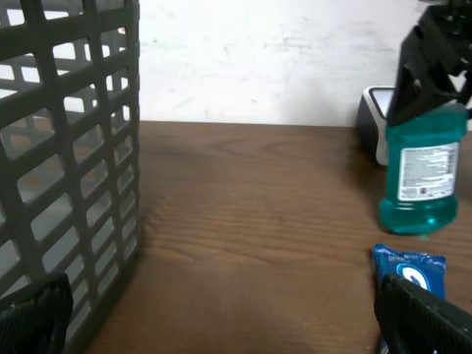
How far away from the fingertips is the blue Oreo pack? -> I estimate 10.4 inches.
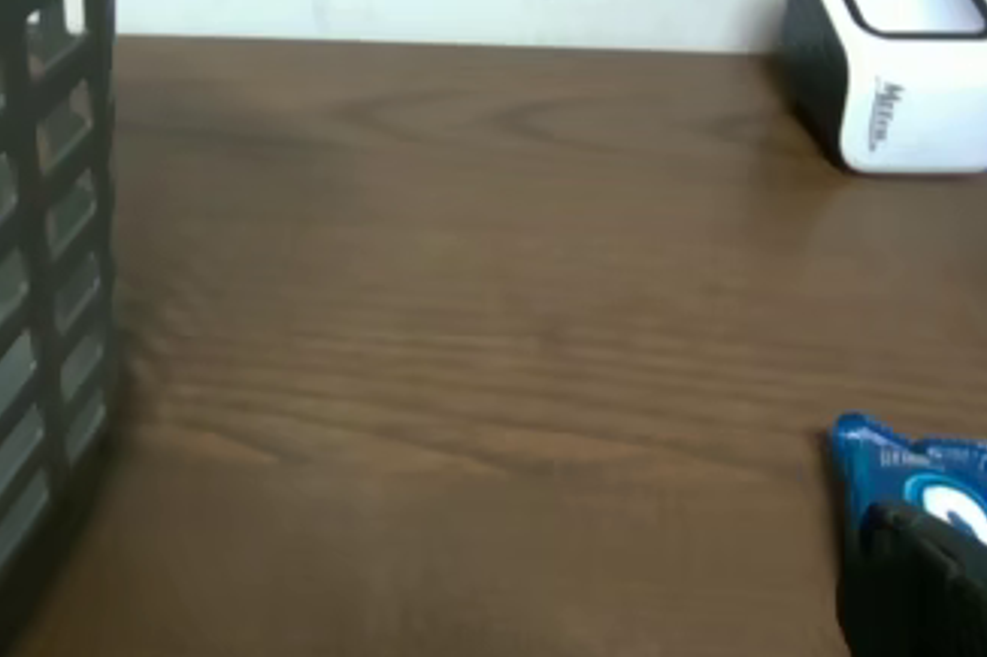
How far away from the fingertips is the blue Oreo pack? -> I estimate 10.4 inches.
